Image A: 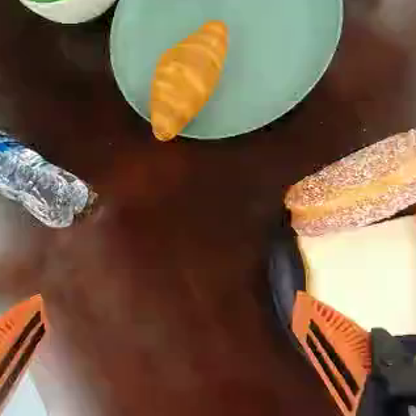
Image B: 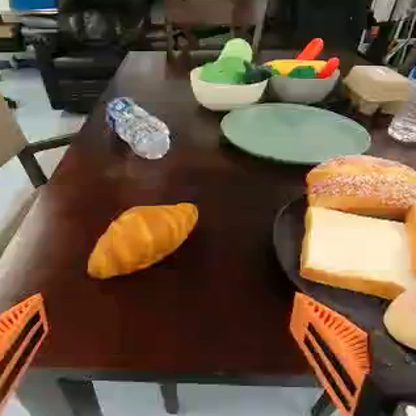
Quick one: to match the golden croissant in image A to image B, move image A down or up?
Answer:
down
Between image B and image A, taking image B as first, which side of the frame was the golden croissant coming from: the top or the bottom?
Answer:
the bottom
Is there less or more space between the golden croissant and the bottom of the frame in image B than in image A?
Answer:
less
